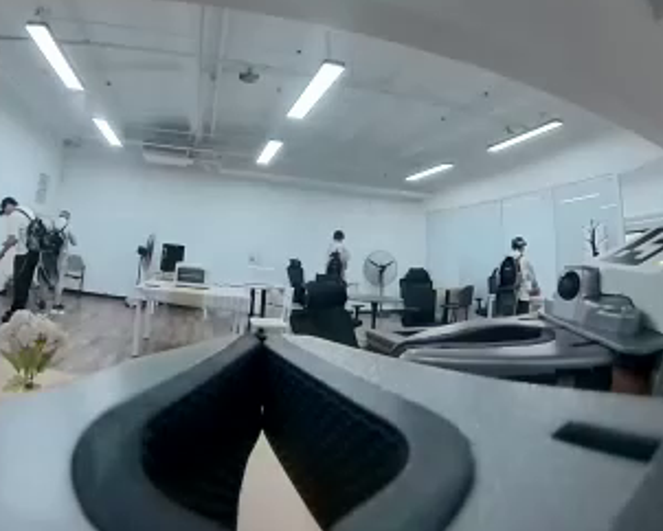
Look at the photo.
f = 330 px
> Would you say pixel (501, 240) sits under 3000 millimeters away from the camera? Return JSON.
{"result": false}
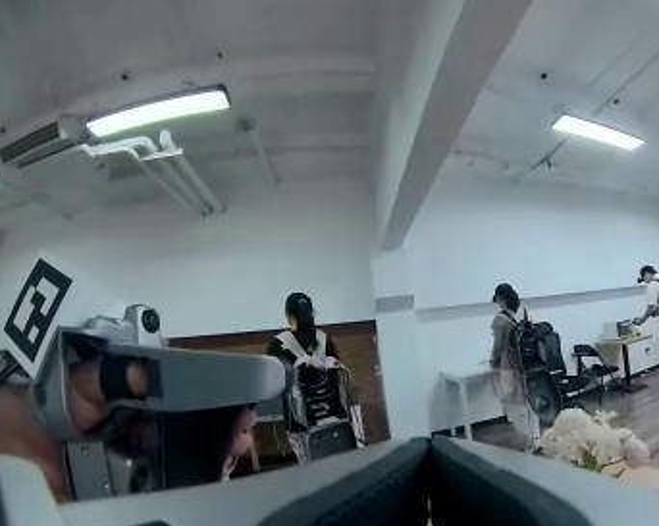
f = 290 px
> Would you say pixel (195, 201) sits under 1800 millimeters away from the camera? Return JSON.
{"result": false}
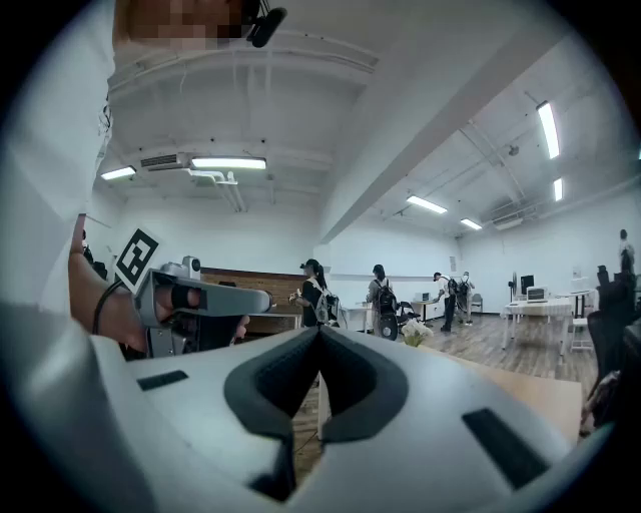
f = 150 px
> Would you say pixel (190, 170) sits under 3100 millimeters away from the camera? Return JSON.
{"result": true}
